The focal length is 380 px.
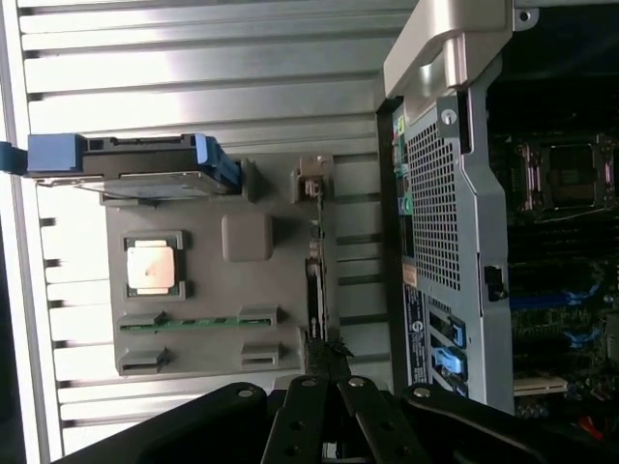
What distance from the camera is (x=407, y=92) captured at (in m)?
0.30

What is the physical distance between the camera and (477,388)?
219mm

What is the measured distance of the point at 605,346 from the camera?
0.37 m

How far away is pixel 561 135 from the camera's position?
35.7 centimetres

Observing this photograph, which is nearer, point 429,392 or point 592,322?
point 429,392

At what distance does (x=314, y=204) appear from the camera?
0.37 metres

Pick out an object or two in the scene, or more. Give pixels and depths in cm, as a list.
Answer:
- narrow strip (314, 280): 29.4 cm

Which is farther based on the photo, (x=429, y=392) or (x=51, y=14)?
(x=51, y=14)

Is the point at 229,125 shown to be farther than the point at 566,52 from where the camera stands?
Yes

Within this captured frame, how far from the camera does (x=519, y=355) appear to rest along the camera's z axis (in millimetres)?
365

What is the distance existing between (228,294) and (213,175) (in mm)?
163

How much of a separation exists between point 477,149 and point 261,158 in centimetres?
20.5

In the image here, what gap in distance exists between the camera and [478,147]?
0.724 feet

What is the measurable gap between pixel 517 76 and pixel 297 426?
381 mm

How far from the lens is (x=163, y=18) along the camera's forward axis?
363 millimetres

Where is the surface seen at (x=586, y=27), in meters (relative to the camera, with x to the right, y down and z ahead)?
(0.181, -0.136, 0.245)

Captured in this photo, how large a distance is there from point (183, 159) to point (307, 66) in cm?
20.8

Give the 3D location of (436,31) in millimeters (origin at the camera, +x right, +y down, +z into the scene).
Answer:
(71, -114, 209)
